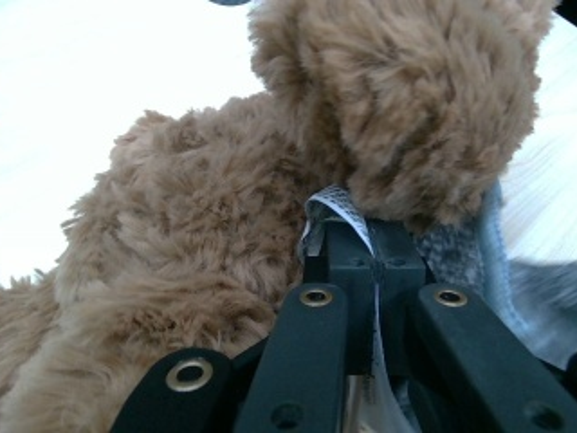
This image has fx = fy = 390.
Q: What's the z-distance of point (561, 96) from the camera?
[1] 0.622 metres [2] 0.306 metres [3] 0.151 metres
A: 2
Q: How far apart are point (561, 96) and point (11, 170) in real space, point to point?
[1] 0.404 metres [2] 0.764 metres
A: 1
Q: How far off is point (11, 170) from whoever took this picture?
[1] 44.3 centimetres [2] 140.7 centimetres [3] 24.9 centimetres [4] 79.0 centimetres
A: 3
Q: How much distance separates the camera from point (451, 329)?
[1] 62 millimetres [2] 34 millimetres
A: 1
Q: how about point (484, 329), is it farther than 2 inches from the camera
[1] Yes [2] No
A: 1
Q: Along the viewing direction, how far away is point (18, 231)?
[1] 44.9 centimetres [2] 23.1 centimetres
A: 2
